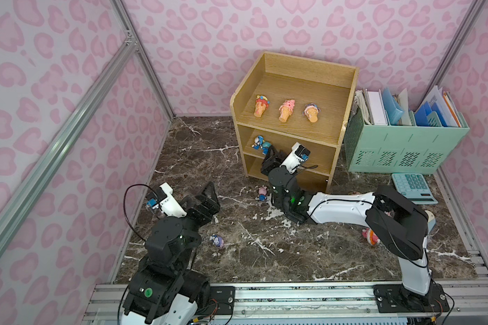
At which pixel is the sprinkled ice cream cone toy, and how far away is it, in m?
(262, 103), 0.772 m
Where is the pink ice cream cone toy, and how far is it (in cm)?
(285, 110), 75.7 cm
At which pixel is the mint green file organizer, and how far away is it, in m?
(370, 148), 0.909 m
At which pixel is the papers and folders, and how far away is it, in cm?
(381, 107), 88.1 cm
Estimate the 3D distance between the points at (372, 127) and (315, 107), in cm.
21.5
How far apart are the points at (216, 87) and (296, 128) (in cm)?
55.7
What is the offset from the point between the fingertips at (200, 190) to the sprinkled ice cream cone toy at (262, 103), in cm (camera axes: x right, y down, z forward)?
16.3, -24.5, 6.6
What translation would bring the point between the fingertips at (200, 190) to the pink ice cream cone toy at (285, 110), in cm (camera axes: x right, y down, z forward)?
23.1, -22.4, 5.0
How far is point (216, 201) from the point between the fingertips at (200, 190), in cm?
9.0
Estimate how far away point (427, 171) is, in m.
0.988
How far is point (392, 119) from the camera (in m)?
0.902
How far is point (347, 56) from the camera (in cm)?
105.2
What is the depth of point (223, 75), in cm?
111.2
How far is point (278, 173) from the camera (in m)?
0.669
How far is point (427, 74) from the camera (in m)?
1.114
